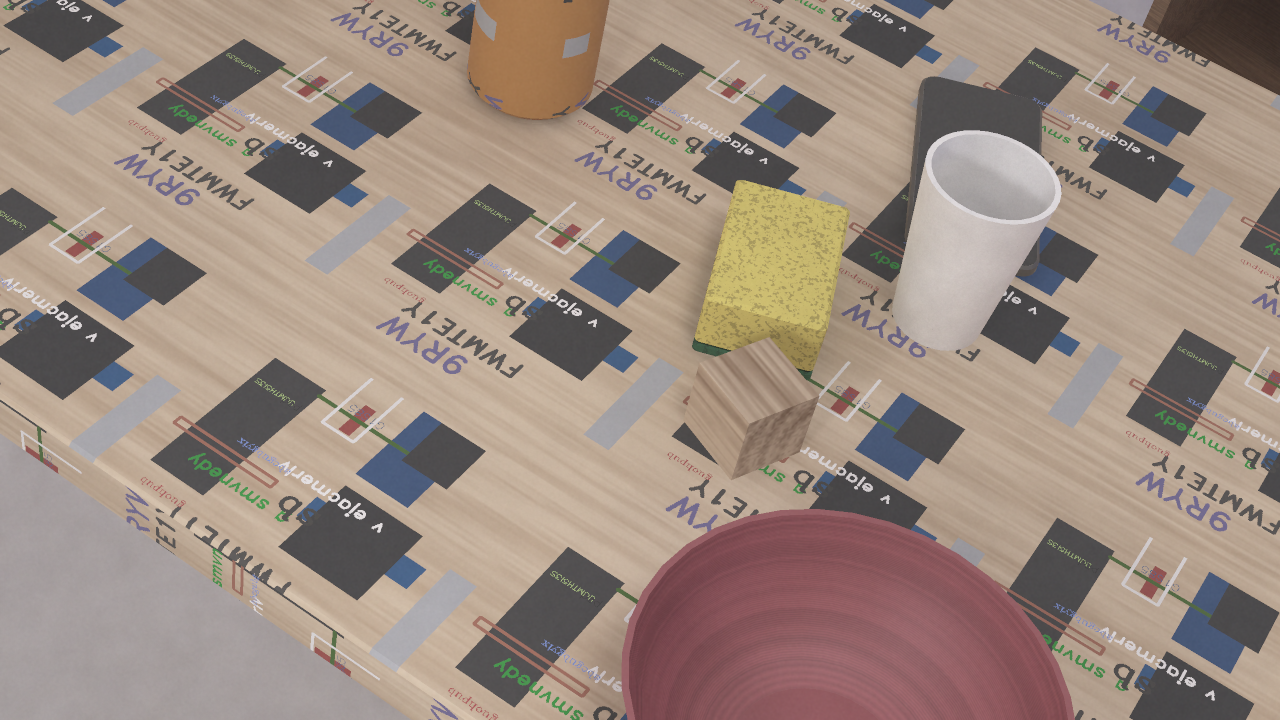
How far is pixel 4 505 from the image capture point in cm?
192.3

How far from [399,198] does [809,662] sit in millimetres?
340

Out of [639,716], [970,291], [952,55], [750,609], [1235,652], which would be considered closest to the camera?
[639,716]

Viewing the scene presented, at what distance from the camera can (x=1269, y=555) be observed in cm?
92.7

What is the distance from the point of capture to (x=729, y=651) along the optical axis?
2.678 ft

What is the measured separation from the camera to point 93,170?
97.1 centimetres

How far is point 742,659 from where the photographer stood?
2.687 feet

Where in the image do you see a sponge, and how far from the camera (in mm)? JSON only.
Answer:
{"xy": [773, 274], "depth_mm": 947}

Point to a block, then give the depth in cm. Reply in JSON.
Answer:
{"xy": [750, 407], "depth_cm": 87.8}

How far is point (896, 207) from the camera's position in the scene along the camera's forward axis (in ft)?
3.475

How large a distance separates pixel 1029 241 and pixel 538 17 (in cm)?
28.3

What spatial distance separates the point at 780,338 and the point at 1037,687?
230 millimetres

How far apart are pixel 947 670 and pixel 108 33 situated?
578mm

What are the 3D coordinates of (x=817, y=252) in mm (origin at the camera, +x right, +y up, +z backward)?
(90, 55, -963)

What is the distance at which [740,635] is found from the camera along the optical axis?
820 mm

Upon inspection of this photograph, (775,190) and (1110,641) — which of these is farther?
(775,190)

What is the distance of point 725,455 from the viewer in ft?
2.947

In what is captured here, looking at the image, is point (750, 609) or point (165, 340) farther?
point (165, 340)

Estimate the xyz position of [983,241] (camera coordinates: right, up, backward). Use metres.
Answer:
(0.167, 0.058, -0.919)
